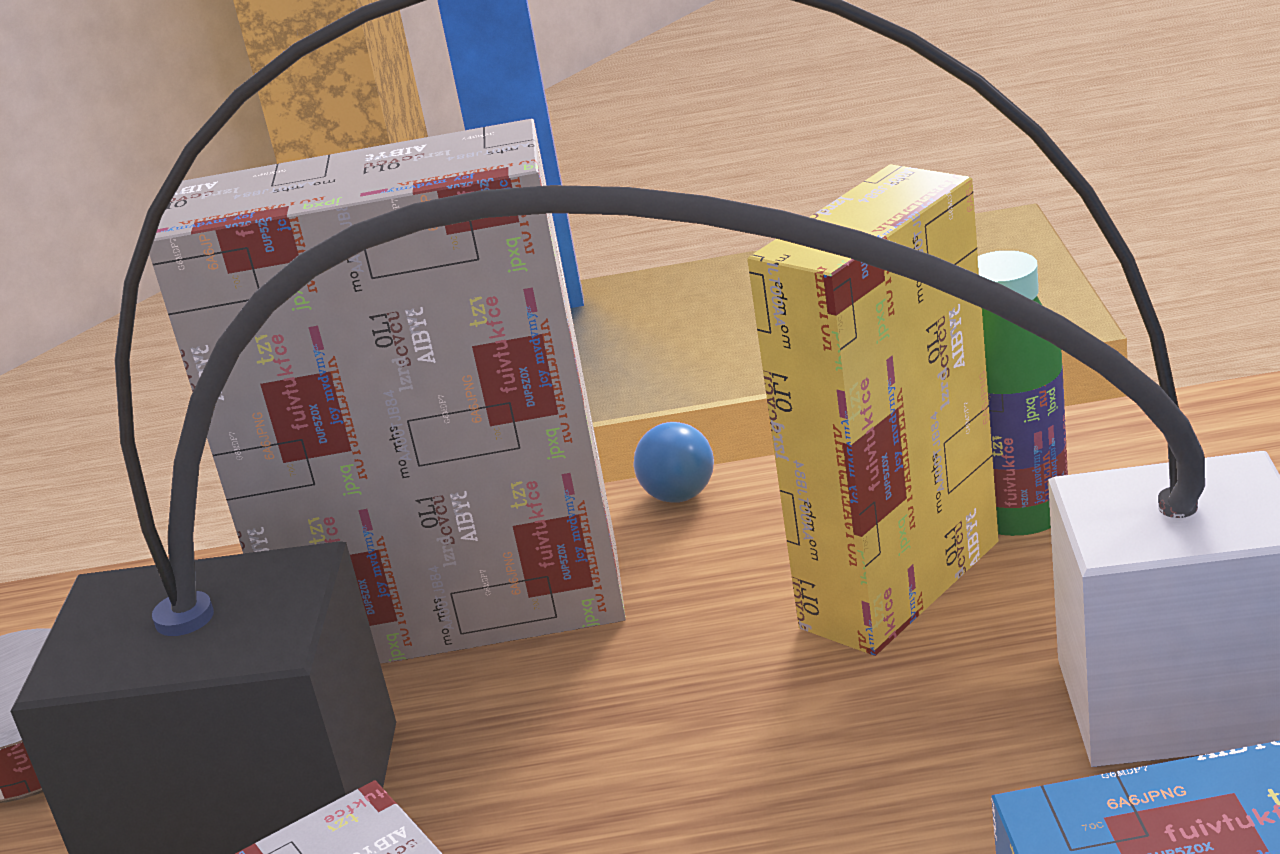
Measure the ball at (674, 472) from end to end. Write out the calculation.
Actual size ~ 3.9 cm
Edges: (674, 422), (674, 502)
Size in pixels = 502 - 422 = 80 px
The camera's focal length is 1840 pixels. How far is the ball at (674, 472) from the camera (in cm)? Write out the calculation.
Distance = focal length * actual size / size in pixels = 1840 * 3.9 / 80 = 89.7 cm
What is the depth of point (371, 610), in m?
0.81
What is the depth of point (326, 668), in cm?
68.3
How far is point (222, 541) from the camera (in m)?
2.53
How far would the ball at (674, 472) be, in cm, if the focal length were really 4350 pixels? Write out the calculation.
Distance = focal length * actual size / size in pixels = 4350 * 3.9 / 80 = 212.1 cm
